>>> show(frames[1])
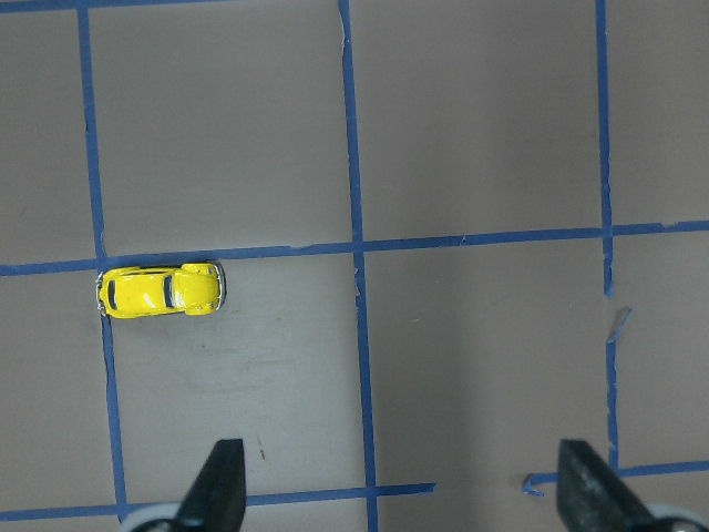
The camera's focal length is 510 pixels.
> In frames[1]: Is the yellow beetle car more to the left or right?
left
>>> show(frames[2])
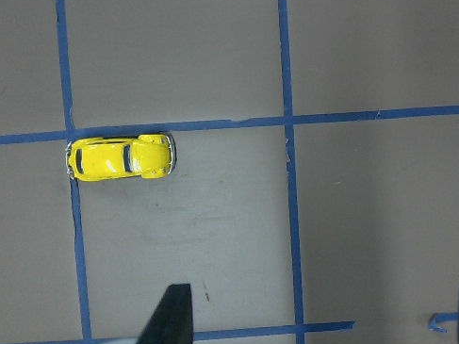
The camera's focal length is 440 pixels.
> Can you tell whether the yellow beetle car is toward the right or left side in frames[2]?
left
